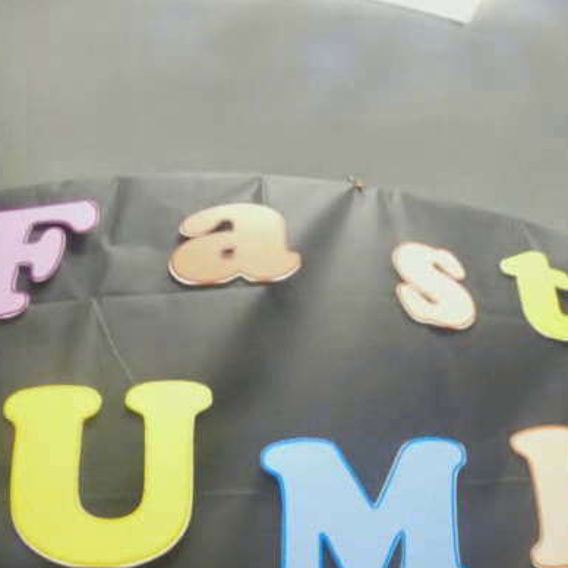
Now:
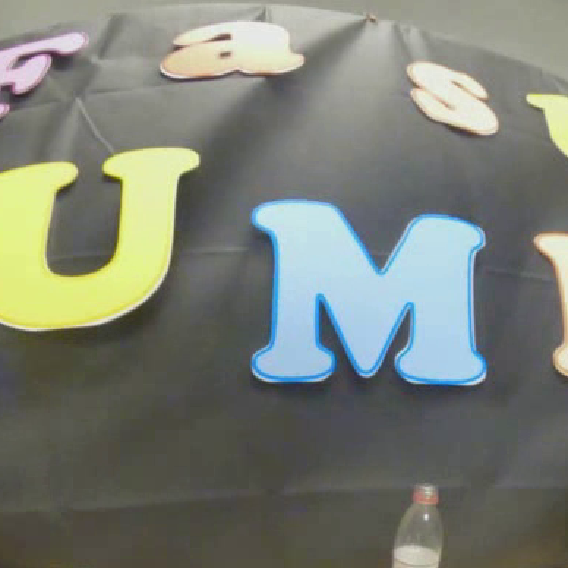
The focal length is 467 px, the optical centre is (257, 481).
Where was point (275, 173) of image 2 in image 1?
[280, 401]
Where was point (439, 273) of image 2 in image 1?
[427, 499]
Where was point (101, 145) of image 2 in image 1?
[120, 367]
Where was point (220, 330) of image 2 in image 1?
[236, 565]
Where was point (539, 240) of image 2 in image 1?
[515, 440]
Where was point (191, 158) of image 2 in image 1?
[204, 395]
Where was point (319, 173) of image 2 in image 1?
[318, 398]
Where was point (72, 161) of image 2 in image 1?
[95, 385]
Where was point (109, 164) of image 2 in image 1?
[129, 396]
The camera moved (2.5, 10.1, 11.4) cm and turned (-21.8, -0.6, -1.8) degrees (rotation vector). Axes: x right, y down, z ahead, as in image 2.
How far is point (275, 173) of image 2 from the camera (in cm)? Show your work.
Match in image 1: (280, 401)
Lens distortion: too large to triangulate
Depth by eye ≈ 51.2 cm
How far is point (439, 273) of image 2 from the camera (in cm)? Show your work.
Match in image 1: (427, 499)
Lens distortion: too large to triangulate
Depth by eye ≈ 54.9 cm
